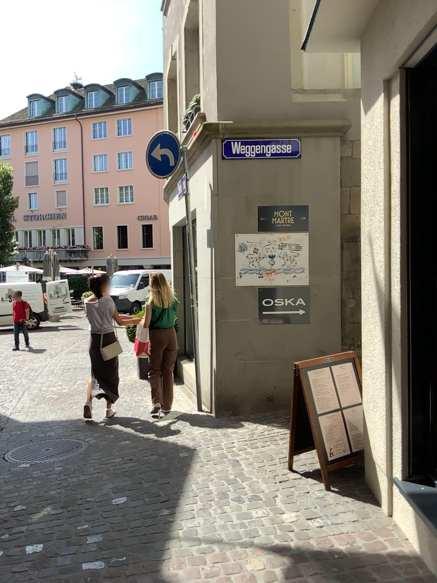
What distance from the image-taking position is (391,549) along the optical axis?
2.48 meters

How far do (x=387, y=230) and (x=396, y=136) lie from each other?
51cm

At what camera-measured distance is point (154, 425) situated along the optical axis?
492 cm

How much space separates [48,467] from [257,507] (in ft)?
6.13

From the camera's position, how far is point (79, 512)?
3078 millimetres

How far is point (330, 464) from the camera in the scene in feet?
11.0

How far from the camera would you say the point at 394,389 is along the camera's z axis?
2713 mm

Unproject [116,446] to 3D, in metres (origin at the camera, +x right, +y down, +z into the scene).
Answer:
(-0.92, 1.40, 4.32)

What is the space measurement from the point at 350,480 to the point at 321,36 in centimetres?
301

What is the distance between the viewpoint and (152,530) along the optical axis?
279 centimetres

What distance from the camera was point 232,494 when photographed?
3.18 meters

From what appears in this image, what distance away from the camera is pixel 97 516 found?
3004 millimetres

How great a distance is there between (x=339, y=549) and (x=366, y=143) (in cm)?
233

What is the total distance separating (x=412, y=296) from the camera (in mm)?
2549

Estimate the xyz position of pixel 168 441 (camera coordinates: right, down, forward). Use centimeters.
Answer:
(-46, 138, 438)

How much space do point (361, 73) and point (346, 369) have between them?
2.00 metres

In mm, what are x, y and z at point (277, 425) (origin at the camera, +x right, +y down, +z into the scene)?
(582, 1357, 4824)
